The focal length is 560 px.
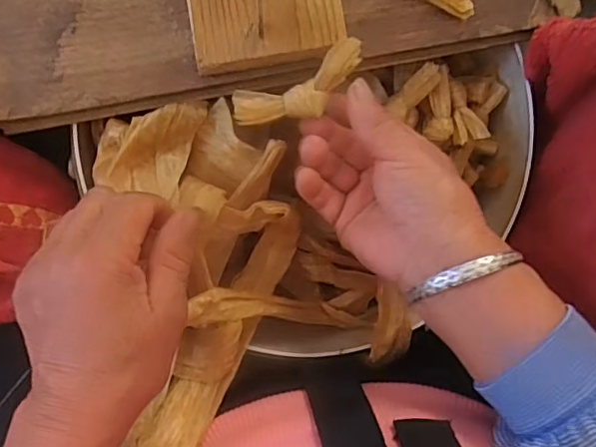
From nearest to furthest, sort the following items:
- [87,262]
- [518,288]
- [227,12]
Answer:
[87,262] → [518,288] → [227,12]

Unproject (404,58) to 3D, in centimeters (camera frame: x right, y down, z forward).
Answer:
(7.0, -10.8, 36.6)

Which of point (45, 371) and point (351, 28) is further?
point (351, 28)

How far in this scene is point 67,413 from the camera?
0.822ft

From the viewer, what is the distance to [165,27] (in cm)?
34.0

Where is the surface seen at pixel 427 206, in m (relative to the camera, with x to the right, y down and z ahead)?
(0.067, -0.009, 0.290)

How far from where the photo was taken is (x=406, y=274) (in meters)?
0.302

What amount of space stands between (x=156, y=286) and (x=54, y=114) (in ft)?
0.467

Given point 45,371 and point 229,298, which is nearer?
point 45,371

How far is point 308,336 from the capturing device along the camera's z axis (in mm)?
393

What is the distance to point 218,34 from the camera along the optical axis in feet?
1.063

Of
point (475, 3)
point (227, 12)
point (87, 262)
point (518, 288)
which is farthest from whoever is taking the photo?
point (475, 3)

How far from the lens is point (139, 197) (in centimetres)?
28.9

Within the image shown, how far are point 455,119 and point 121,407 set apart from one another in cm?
28.3

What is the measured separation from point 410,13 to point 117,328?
0.850 ft

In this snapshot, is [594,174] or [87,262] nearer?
[87,262]

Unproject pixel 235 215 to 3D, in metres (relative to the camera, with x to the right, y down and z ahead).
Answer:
(-0.038, -0.005, 0.334)

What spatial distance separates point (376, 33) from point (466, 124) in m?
0.091

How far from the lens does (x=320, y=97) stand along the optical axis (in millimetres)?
329

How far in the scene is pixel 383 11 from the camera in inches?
13.89

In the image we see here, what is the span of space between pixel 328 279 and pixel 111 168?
0.171 m

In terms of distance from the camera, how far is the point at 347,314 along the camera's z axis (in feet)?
1.301
